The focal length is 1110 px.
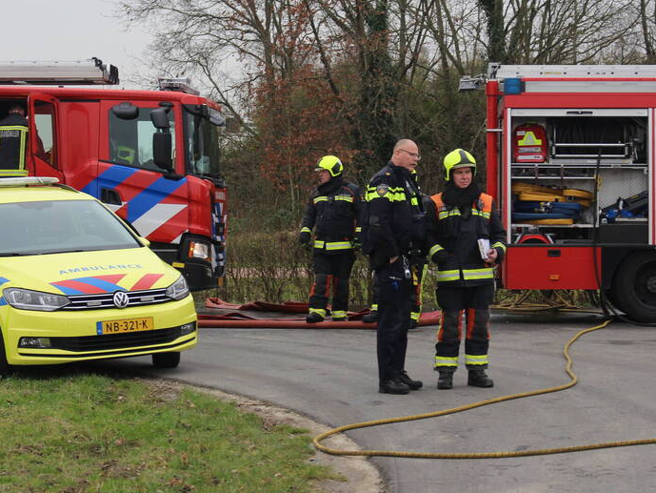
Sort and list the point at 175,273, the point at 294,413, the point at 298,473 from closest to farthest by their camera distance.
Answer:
the point at 298,473
the point at 294,413
the point at 175,273

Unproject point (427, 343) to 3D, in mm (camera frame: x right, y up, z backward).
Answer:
(1078, -1057, -12073)

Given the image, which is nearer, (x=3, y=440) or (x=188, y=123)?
(x=3, y=440)

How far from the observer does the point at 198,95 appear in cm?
1458

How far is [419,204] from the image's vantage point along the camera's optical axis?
29.4ft

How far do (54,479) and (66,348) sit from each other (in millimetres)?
3064

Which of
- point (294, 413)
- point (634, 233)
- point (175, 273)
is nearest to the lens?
point (294, 413)

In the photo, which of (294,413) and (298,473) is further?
(294,413)

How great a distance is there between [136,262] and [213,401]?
1.96 m

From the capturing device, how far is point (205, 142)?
1443 cm

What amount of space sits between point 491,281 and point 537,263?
472cm

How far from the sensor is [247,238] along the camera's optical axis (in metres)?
17.8

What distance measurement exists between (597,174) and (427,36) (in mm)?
15496

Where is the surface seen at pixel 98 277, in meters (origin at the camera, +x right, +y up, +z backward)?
(-1.93, -0.26, -9.36)

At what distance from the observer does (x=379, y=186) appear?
28.5 ft

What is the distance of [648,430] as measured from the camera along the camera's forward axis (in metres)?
7.46

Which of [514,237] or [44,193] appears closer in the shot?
[44,193]

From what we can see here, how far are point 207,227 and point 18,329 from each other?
5.38 meters

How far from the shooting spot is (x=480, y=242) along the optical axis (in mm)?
8874

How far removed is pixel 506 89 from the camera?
1372 centimetres

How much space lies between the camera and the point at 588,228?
13.8m

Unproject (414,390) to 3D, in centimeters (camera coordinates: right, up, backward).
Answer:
(72, -119, -917)

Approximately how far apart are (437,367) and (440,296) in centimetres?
60
